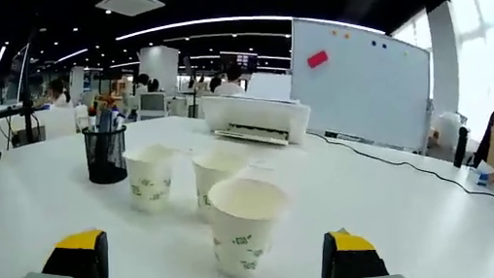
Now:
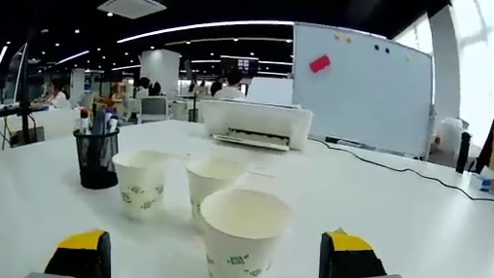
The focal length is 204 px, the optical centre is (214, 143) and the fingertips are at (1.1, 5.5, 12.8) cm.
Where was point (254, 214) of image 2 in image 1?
[255, 200]
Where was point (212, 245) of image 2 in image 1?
[218, 229]
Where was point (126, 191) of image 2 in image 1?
[137, 183]
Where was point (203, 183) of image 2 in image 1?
[206, 175]
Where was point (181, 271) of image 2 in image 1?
[188, 256]
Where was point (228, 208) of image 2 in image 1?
[232, 195]
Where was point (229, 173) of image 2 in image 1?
[231, 166]
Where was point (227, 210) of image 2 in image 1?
[231, 197]
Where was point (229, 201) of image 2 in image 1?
[233, 190]
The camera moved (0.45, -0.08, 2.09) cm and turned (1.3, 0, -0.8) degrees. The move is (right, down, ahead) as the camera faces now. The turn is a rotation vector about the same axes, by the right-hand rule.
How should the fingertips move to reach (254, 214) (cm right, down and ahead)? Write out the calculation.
In image 1: (255, 200)
Lens distortion: small
With the camera's turn undone = (255, 200) rotated by (-1.3, 0, 0.8) degrees = (254, 206)
Disparity in y = 206 - 214 = -8 px, too small to triangulate
Depth by eye: about 15.1 cm
Right of the camera: about 3.1 cm
Down from the camera: about 5.5 cm
Offset = (right, down, depth) - fingertips = (3.1, 5.5, 15.1) - (1.1, 5.5, 12.8) = (2.0, 0.0, 2.3) cm
If I closed now, would that point be between the fingertips? no
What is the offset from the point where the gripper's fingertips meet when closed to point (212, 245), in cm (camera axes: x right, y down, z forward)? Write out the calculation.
In image 1: (218, 229)
Lens distortion: too large to triangulate
Depth by eye: about 13.4 cm
Right of the camera: about -0.2 cm
Down from the camera: about 7.3 cm
Offset = (right, down, depth) - fingertips = (-0.2, 7.3, 13.4) - (1.1, 5.5, 12.8) = (-1.3, 1.8, 0.6) cm
If I closed now, would that point be between the fingertips? maybe
